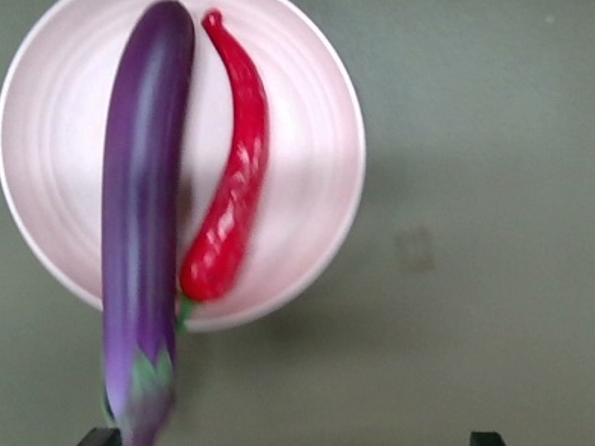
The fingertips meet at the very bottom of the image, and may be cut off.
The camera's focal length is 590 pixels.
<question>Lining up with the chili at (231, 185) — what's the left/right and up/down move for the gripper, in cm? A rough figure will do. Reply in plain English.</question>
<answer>Move the gripper 5 cm to the left and 7 cm up.</answer>
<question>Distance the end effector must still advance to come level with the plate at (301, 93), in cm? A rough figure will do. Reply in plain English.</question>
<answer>About 18 cm, forward only.</answer>
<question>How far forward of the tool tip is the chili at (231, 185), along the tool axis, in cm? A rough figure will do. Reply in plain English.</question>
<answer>That'd be 16 cm.</answer>
